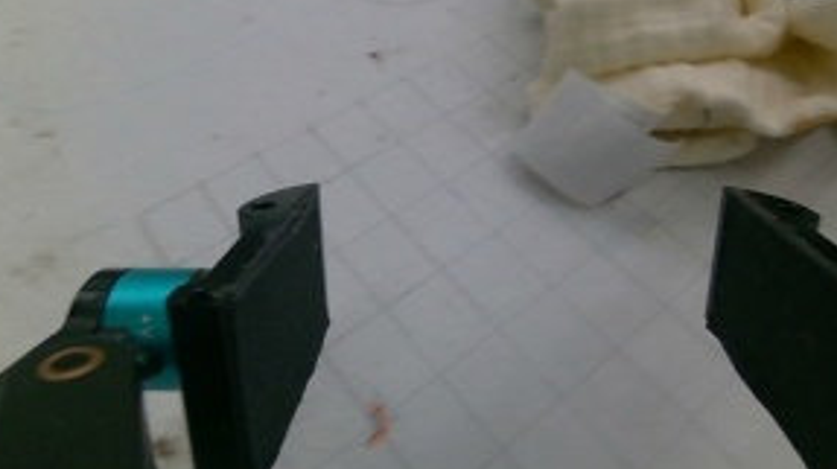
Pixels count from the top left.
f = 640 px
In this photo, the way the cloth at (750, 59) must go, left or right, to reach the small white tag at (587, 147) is left.
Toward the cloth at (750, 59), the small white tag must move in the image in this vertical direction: up.
